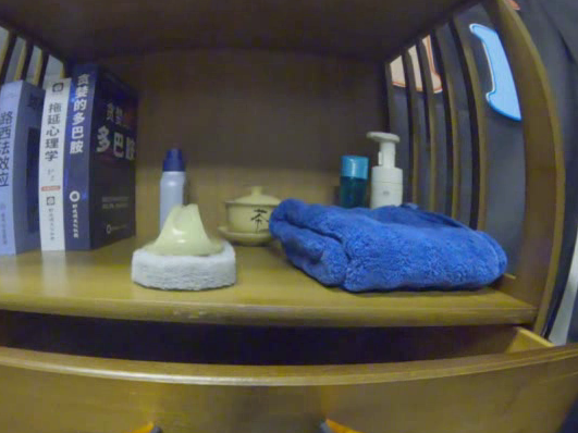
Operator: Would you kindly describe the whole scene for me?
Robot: A wooden shelf unit holds several books with Chinese titles on the left and a mix of household items beside them. These include a brush-like object with a pale yellow handle, a small lidded cup, some bottles and a blue cloth. Beneath the shelf is a wooden drawer.
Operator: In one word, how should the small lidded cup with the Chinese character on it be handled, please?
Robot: Gently
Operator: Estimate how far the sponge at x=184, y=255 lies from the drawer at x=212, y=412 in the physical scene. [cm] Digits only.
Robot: 12.3
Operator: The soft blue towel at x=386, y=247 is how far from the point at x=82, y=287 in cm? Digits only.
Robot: 20.0
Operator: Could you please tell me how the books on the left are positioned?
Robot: The books are standing upright, side by side.
